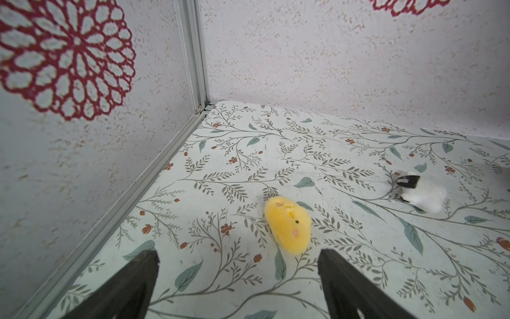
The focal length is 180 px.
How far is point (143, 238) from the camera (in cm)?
20.7
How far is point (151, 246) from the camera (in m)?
0.20
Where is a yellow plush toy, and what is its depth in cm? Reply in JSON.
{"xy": [288, 225], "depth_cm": 18.9}
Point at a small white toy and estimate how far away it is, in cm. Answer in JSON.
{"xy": [422, 195], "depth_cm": 22.0}
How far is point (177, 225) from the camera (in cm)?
21.8
